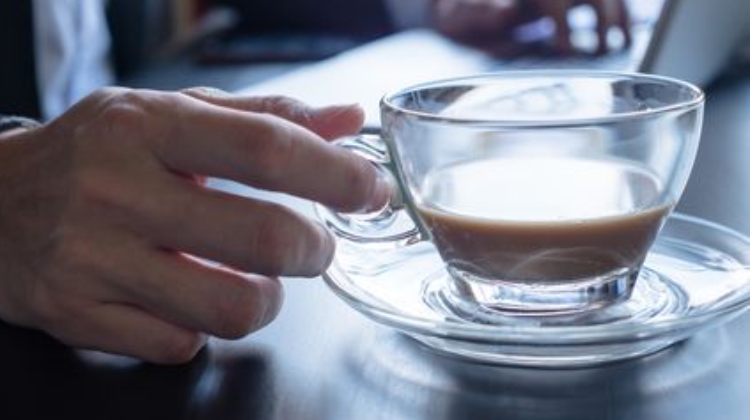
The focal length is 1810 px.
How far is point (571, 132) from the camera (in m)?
0.509
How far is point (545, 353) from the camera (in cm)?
50.8
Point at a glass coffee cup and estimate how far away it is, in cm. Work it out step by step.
Location: (532, 181)
Edge pixels: (320, 210), (692, 163)
Size in pixels = sqrt((692 - 320)^2 + (210 - 163)^2) = 375 px
Actual size: about 11.2 cm
Distance = focal length * actual size / size in pixels = 1810 * 11.2 / 375 = 54.1 cm
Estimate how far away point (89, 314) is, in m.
0.540
